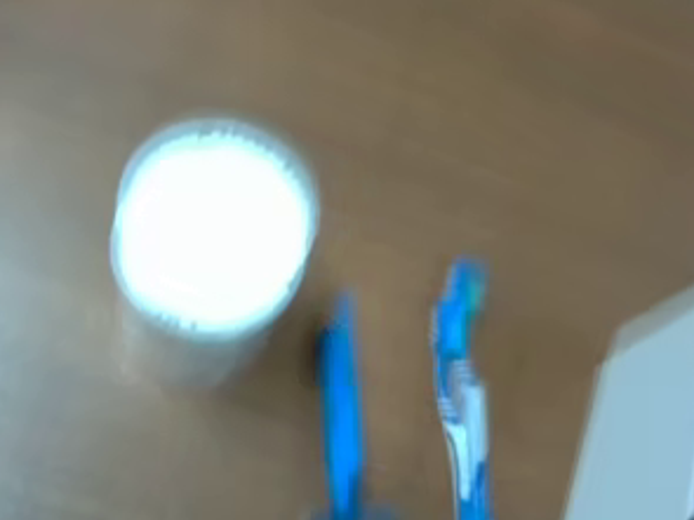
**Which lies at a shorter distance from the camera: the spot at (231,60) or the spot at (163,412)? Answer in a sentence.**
In this photo, of the spot at (231,60) and the spot at (163,412), the one closer to the camera is the spot at (163,412).

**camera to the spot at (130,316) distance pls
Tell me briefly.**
The spot at (130,316) is at a depth of 36.4 cm.

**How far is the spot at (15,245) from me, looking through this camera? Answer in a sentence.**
From where the picture was taken, the spot at (15,245) is about 37.1 cm away.

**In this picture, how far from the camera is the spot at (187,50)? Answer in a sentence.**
Along the camera's viewing axis, the spot at (187,50) is 44.8 cm out.

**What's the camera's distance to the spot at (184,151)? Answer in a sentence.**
Along the camera's viewing axis, the spot at (184,151) is 32.5 cm out.

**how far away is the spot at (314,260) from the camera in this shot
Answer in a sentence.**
The estimated depth of the spot at (314,260) from the camera is 40.8 cm.

